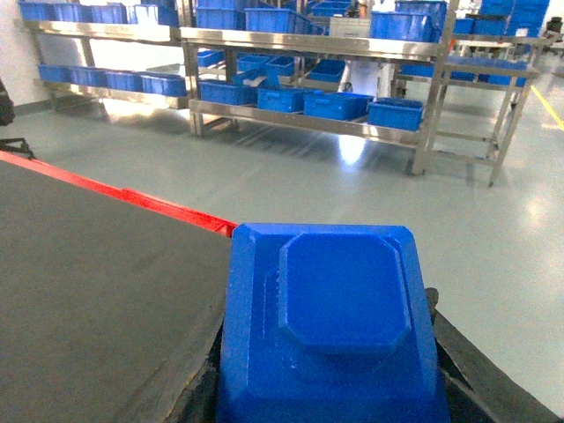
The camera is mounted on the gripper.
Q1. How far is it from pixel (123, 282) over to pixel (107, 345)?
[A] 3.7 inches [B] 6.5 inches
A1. A

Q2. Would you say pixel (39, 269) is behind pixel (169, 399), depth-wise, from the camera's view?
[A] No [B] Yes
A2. B

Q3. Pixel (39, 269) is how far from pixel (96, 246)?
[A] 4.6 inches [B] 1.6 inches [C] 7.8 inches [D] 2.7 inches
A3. D

